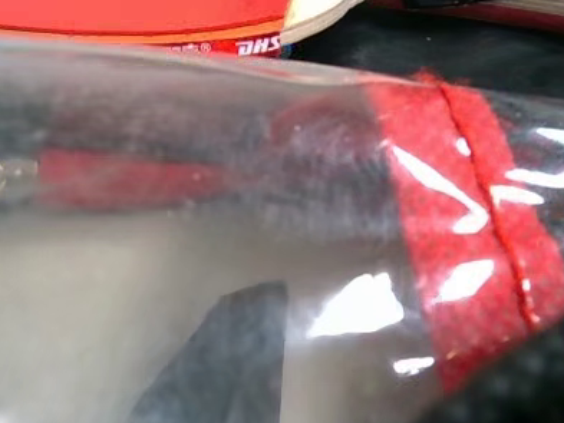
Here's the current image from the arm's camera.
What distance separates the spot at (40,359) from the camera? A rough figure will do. Approx. 14 cm.
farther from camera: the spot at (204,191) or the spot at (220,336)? The spot at (204,191).
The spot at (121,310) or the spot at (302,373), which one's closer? The spot at (302,373).
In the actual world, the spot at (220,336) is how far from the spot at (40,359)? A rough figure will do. Approx. 4 cm.
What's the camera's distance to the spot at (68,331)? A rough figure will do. Approx. 14 cm.
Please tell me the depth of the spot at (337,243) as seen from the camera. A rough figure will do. Approx. 14 cm.
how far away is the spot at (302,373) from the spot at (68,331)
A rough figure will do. Approx. 6 cm.
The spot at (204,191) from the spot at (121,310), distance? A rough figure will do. Approx. 4 cm.
